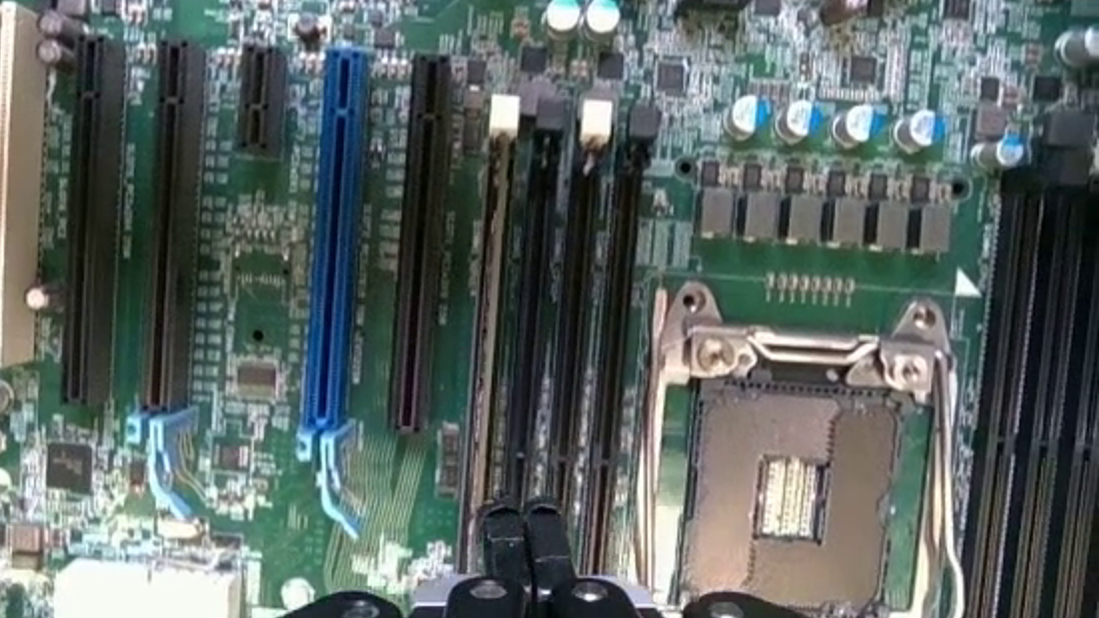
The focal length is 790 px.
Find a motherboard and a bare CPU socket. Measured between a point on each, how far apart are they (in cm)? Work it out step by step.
Motherboard: pixel (262, 281), depth ~ 19.7 cm
Bare CPU socket: pixel (800, 467), depth ~ 19.2 cm
Difference across the image ~ 14.0 cm
Depth difference = 19.7 - 19.2 = 0.5 cm
Straight-line distance = sqrt(difference across the image**2 + depth difference**2) = sqrt(14.0**2 + 0.5**2) = 14.0 cm
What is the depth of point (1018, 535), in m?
0.19
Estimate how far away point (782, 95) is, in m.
0.19
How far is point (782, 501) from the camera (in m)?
0.19
